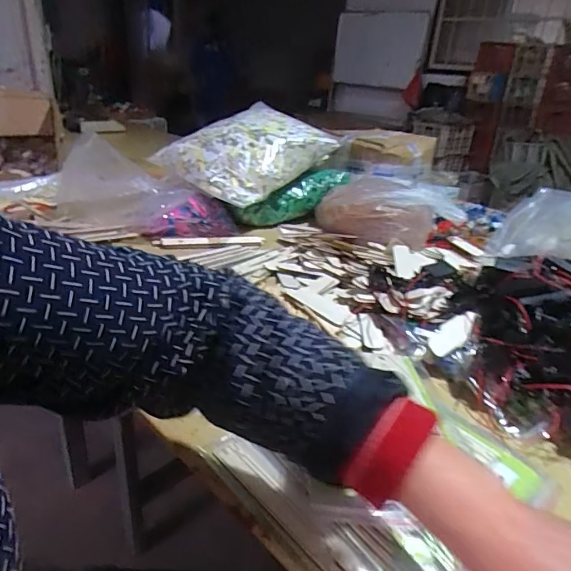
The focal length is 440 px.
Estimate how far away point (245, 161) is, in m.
0.943
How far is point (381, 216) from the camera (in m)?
0.971
